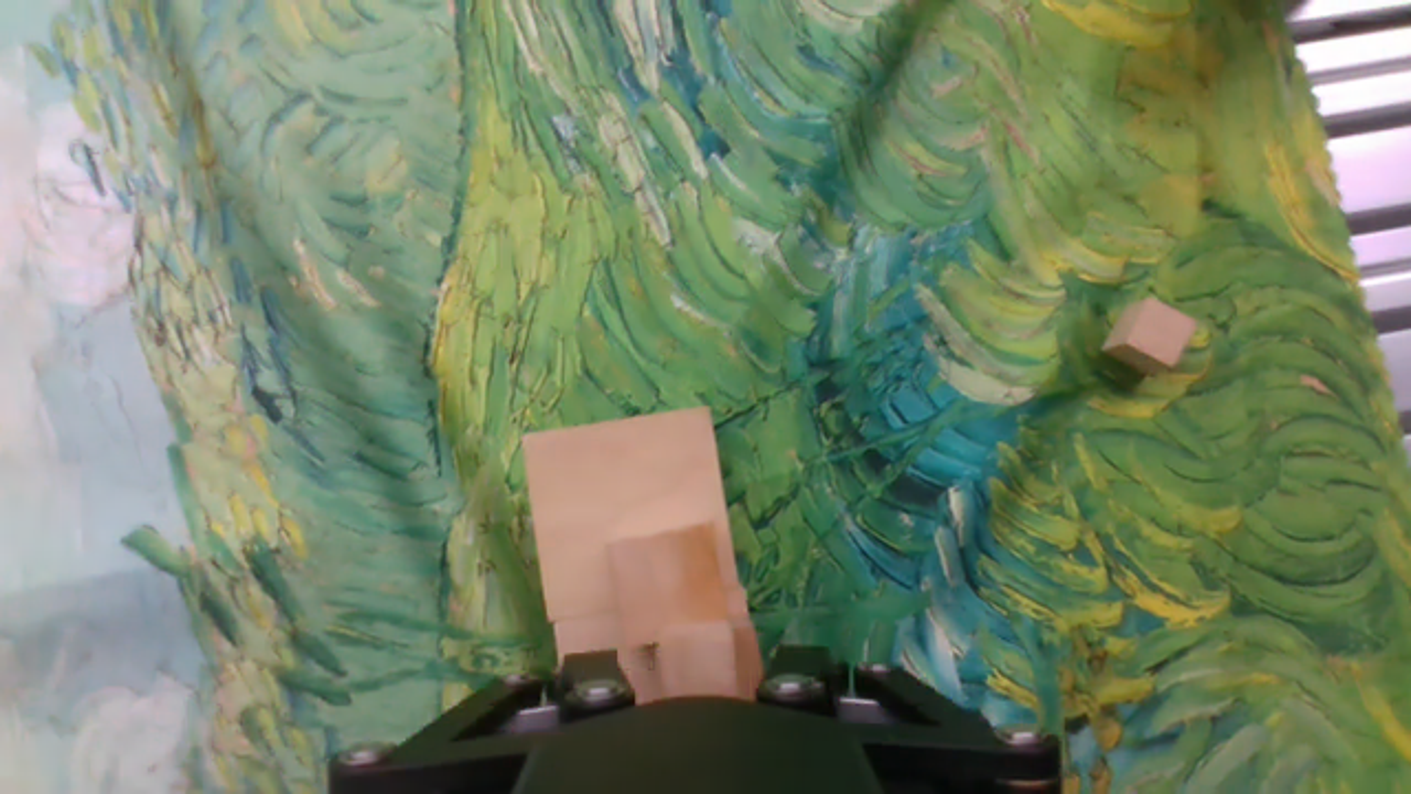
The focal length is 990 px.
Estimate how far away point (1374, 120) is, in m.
0.399
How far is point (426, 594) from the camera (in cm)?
36.2
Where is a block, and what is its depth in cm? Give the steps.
Pixel: (1154, 331)
Endpoints: (1133, 367), (1167, 305)
Apparent size = √((1167 − 1133)² + (367 − 305)²) = 71 px
Actual size ≈ 2.5 cm
Distance = focal length × actual size / apparent size = 990 × 2.5 / 71 = 34.9 cm
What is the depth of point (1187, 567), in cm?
37.6
